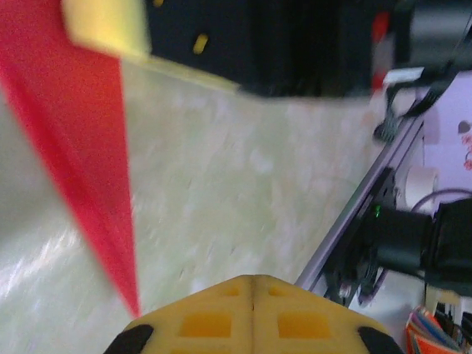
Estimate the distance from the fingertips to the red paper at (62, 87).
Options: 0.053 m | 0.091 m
0.091 m
